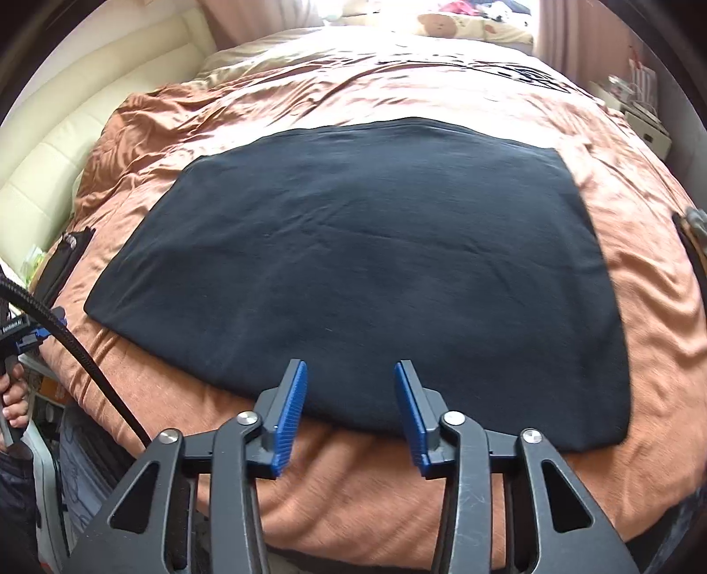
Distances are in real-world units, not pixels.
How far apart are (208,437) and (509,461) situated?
0.093 m

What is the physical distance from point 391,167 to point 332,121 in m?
0.199

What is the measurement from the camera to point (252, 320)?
0.204 metres

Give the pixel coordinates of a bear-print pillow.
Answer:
[464, 24]

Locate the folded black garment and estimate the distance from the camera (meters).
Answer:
(376, 273), 0.197 meters

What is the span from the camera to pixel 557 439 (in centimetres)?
11.6

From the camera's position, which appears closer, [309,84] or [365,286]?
[365,286]

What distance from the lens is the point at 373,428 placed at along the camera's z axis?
14.9 cm

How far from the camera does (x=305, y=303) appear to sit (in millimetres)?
199

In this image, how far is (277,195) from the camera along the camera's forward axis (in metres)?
0.258

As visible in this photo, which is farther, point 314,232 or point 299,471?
point 314,232

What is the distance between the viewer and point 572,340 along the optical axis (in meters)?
0.146

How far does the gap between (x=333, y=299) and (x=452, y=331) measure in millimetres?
83

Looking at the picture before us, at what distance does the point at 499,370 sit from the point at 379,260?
112 mm

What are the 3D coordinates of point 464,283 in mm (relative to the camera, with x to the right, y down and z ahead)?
(80, -12, 184)

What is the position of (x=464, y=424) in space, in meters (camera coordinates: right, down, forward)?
(0.034, 0.037, 0.073)

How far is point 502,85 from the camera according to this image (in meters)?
0.354

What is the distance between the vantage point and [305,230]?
0.741 feet

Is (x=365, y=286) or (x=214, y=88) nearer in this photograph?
(x=365, y=286)
